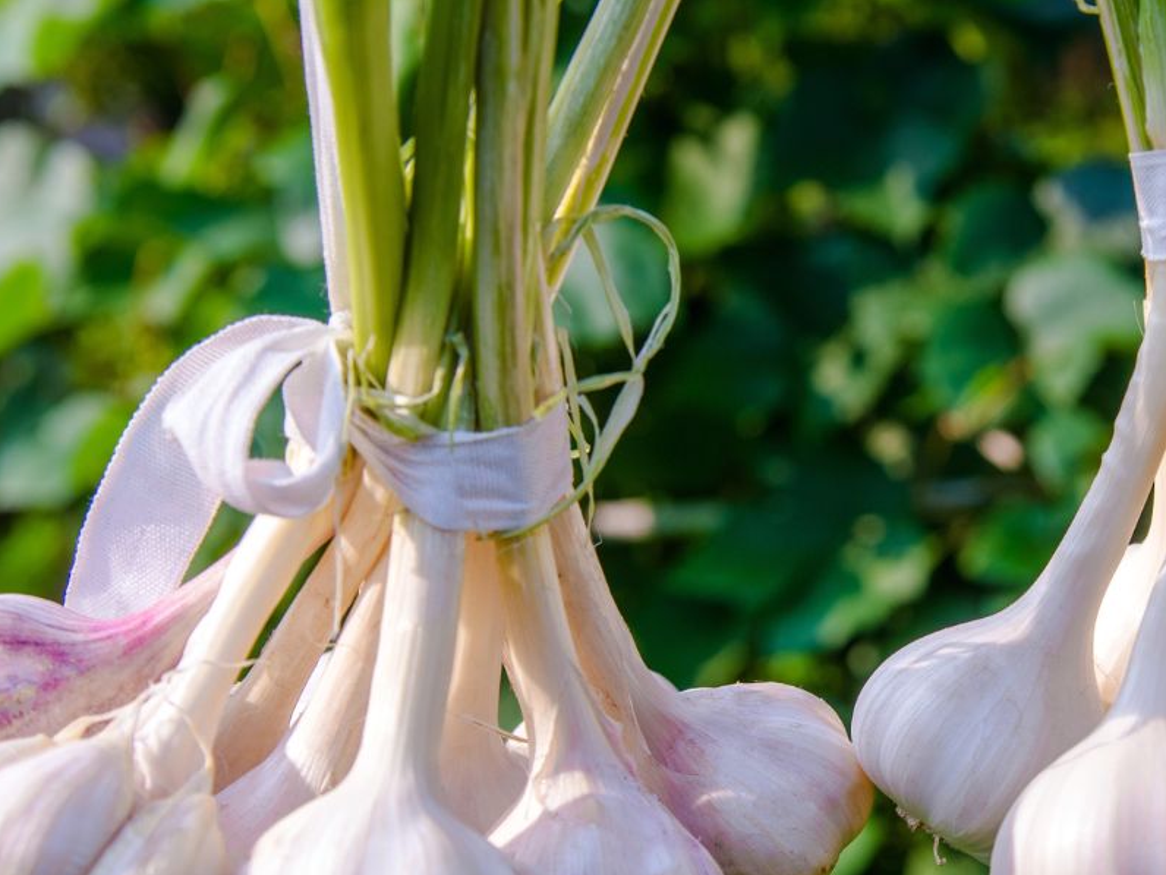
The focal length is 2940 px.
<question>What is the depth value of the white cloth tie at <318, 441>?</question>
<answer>about 44.4 cm</answer>
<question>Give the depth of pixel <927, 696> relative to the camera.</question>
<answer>about 45.4 cm</answer>
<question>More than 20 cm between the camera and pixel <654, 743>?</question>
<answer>yes</answer>
